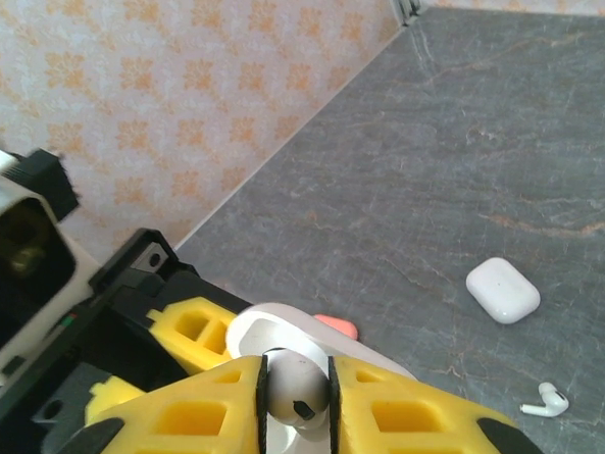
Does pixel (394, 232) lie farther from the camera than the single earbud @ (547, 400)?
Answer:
yes
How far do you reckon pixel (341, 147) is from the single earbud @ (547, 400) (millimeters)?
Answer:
Somewhere around 417mm.
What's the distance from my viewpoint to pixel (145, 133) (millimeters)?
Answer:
637mm from the camera.
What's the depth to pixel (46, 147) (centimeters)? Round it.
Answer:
Approximately 57cm.
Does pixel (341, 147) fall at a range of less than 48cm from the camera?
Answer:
no
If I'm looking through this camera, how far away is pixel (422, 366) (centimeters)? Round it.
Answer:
Approximately 37cm.
